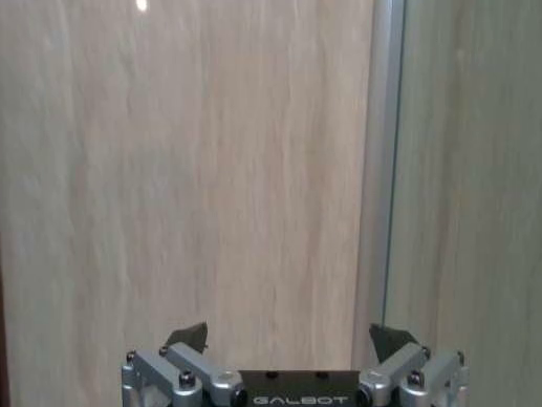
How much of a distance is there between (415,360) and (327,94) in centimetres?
40.4

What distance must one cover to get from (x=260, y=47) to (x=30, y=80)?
0.920 feet

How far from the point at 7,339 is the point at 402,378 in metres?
0.470

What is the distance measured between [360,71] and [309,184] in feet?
0.492

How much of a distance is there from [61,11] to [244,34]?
0.219m

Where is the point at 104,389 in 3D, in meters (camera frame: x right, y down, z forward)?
(-0.223, 0.187, 0.447)

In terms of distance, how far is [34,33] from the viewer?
1.297ft

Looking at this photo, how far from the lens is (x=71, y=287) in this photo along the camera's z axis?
42.6 centimetres

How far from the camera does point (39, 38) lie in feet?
1.303

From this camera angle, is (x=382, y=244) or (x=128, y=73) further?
(x=382, y=244)

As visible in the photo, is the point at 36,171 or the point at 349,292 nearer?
the point at 36,171

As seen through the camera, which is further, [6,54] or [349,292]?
[349,292]

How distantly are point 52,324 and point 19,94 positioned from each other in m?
0.211

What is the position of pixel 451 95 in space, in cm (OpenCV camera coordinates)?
(24.4, -10.9, 46.2)

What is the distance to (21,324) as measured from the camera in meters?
0.413

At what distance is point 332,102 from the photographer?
0.513m

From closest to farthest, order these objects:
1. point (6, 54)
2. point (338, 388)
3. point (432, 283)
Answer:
point (338, 388), point (6, 54), point (432, 283)

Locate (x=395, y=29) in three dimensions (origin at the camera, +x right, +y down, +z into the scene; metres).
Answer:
(0.181, -0.188, 0.496)

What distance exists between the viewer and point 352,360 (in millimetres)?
554

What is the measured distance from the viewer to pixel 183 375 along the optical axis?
12.8cm

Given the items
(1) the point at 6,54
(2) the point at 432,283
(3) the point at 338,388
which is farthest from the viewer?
(2) the point at 432,283

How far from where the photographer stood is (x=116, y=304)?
44.4 centimetres

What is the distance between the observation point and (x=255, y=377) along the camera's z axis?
0.458ft
